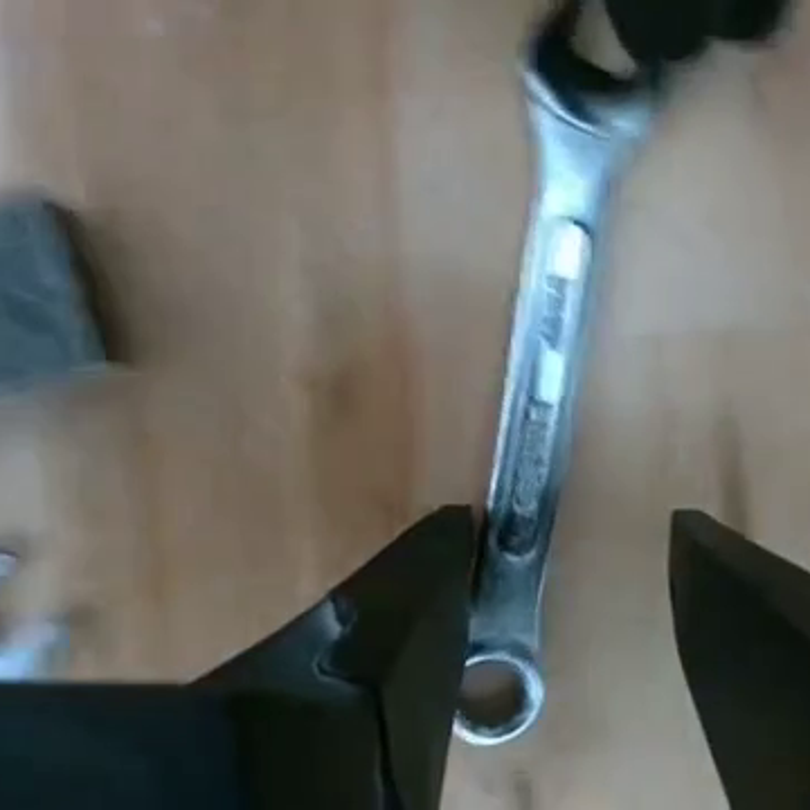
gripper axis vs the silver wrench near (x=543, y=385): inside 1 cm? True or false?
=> False.
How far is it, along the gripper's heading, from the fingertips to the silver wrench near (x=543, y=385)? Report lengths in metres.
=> 0.011
